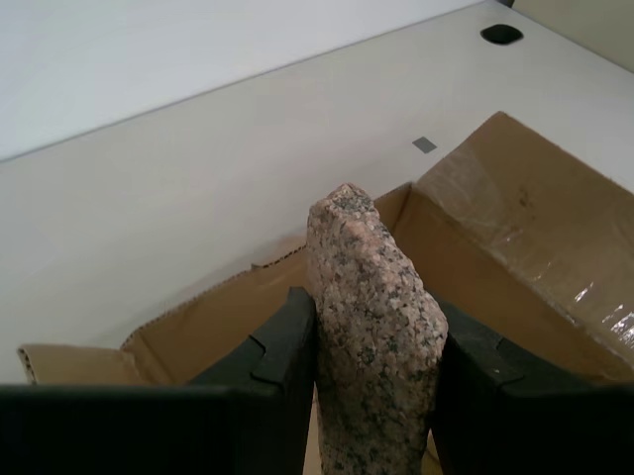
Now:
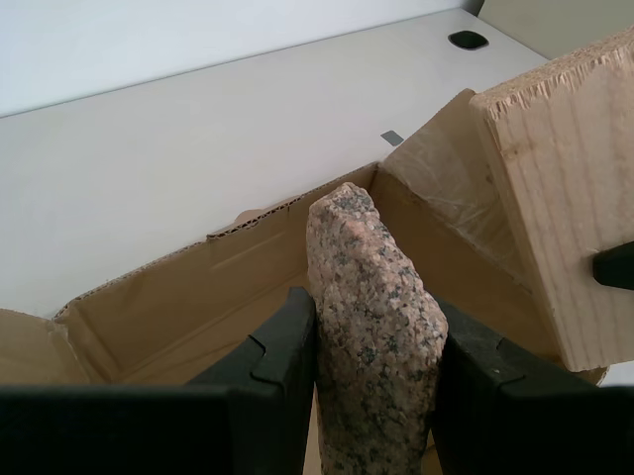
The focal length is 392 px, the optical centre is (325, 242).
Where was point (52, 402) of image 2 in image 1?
on the gripper
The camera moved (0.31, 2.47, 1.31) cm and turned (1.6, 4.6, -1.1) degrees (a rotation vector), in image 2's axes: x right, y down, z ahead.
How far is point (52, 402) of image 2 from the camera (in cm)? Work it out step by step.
In image 1: it moves with the camera, so can't triangulate
Depth ≈ 3.5 cm
